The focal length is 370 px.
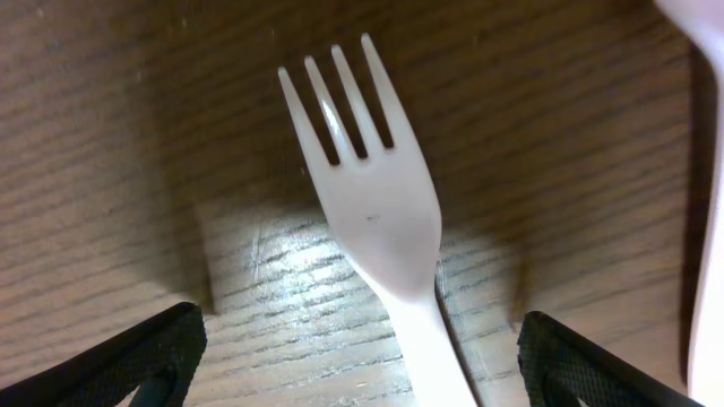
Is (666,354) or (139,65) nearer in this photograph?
(139,65)

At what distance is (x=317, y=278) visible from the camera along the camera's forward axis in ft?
0.32

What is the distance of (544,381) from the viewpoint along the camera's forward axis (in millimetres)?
85

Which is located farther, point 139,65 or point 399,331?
point 399,331

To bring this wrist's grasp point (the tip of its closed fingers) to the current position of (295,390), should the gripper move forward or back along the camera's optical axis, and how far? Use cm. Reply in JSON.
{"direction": "forward", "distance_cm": 1.9}

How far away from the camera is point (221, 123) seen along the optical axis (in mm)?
83

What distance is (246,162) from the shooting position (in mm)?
86

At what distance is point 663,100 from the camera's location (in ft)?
0.26

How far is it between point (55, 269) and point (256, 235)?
0.189 feet

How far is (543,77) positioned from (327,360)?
93 mm

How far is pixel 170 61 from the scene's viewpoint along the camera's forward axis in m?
0.08

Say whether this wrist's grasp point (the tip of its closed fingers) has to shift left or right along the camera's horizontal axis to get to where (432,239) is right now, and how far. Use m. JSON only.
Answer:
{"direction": "right", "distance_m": 0.019}

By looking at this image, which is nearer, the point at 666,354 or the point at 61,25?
the point at 61,25

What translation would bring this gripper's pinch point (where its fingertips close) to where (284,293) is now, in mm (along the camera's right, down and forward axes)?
(-20, -10, 5)

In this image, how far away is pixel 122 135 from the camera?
0.08 meters

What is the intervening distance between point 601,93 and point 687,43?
0.02m

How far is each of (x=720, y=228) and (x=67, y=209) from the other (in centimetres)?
16.0

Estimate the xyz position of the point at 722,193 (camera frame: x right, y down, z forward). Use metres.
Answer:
(0.084, -0.002, 0.084)

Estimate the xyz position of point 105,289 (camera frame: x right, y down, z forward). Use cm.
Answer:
(-7.0, 2.4, 10.1)

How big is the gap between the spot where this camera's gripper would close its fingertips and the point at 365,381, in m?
0.03

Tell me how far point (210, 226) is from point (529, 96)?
8.1 cm

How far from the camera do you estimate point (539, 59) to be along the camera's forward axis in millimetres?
76

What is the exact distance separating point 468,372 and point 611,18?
3.79 inches

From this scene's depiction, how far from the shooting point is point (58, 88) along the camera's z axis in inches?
3.17

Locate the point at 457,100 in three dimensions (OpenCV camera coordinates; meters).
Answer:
(0.021, -0.022, 0.079)
